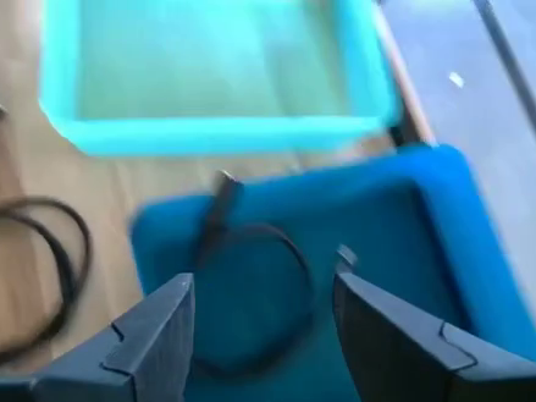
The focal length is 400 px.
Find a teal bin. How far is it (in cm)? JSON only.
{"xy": [180, 77], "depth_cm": 34.5}
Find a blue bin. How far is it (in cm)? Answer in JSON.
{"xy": [217, 133], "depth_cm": 28.6}
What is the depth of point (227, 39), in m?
0.362
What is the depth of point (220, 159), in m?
0.333
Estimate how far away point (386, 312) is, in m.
0.079
